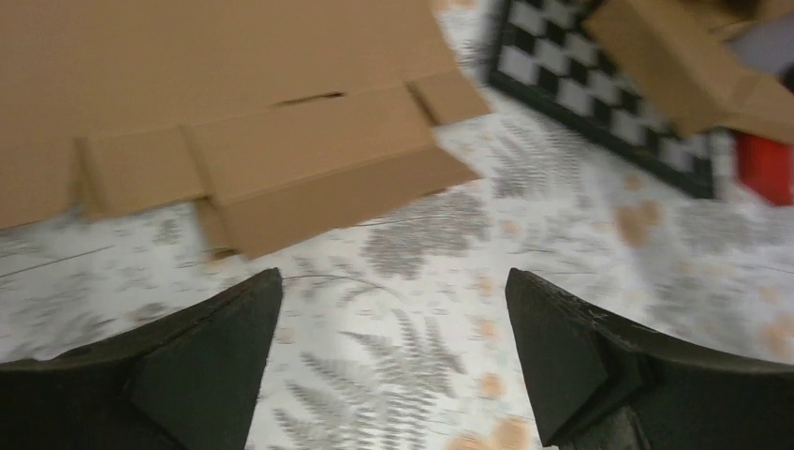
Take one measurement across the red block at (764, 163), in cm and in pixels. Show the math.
Real size ~ 7.9 cm
Endpoints: (764, 138), (764, 197)
Apparent size = 197 - 138 = 59 px
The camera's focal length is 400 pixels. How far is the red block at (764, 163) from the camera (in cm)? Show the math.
Distance from the camera = focal length * real size / apparent size = 400 * 7.9 / 59 = 53.6 cm
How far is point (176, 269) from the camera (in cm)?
25.5
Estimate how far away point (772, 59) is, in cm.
58.1
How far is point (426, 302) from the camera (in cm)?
31.0
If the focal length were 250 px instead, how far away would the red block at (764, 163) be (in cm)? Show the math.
Distance from the camera = focal length * real size / apparent size = 250 * 7.9 / 59 = 33.5 cm
